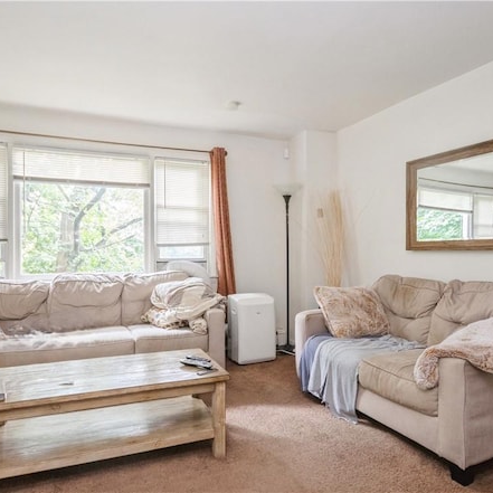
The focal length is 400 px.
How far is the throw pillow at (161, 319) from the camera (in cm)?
336.7
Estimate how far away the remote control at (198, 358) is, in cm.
240.5
